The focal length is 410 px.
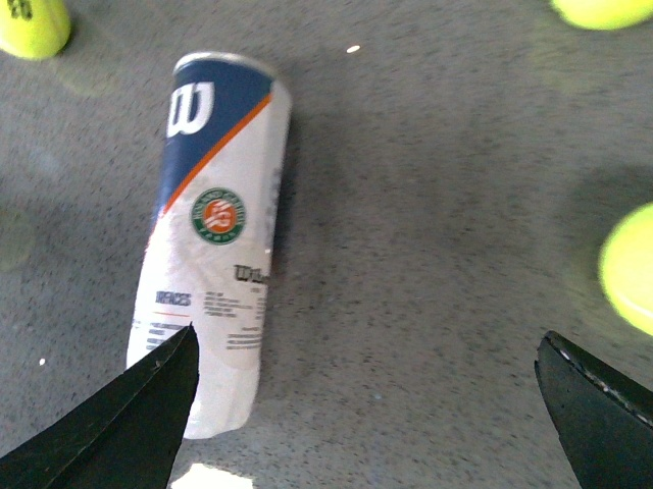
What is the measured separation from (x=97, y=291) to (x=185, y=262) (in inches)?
5.86

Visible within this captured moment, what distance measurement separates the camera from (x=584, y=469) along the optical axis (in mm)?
84

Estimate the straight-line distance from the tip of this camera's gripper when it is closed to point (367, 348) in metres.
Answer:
0.153

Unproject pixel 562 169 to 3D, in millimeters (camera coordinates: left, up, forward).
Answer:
(-137, 46, 234)

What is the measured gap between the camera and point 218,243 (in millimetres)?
217

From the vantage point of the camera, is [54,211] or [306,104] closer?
[306,104]

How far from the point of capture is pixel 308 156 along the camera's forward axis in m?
0.283

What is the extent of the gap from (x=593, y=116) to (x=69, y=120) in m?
0.406

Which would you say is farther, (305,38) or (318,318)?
(305,38)

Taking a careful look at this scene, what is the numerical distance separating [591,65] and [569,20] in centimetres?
3.3

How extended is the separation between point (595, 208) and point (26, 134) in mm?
459

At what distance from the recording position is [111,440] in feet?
0.222

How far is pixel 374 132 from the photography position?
27.3 cm

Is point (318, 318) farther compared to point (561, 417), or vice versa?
point (318, 318)

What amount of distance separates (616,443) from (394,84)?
250mm

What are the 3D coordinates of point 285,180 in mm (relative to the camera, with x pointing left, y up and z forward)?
(29, 48, 285)

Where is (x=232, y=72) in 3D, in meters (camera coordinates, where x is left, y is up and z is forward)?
(0.054, 0.101, 0.231)

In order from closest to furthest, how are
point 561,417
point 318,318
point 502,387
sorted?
point 561,417
point 502,387
point 318,318

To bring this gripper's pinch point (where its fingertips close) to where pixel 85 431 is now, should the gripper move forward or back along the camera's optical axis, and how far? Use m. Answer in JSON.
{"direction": "back", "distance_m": 0.035}

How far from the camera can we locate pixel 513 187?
0.788 ft

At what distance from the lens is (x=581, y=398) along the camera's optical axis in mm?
84

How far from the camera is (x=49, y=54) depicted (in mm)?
363

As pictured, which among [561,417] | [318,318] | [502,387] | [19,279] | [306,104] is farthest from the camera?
[19,279]

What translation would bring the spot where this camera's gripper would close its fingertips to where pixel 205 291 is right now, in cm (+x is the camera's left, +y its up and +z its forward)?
(7.0, 0.1, 10.9)

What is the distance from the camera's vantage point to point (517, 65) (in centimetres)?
25.4

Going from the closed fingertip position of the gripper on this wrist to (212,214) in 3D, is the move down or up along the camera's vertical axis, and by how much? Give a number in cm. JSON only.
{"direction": "up", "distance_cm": 4.1}

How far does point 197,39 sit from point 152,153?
10.4 cm
